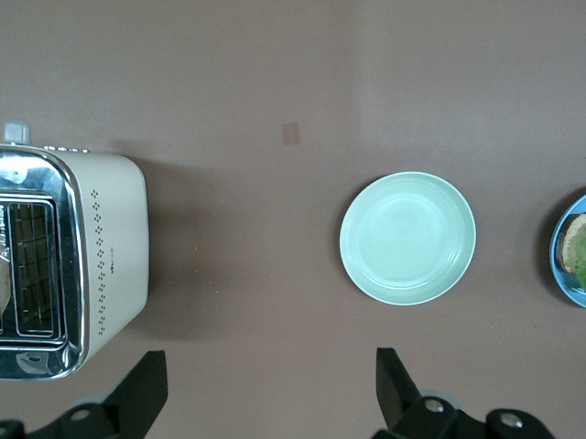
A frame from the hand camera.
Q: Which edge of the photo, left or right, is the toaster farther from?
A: right
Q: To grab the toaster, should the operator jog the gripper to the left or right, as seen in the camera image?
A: left
